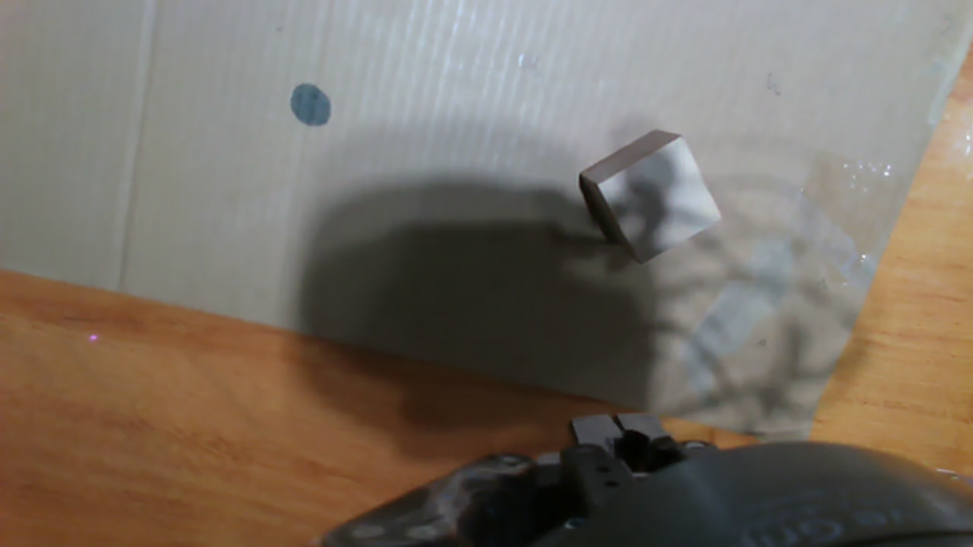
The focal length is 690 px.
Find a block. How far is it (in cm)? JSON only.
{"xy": [649, 204], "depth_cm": 35.4}
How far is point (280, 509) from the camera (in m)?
0.452
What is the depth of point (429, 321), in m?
0.418
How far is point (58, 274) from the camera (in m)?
0.396
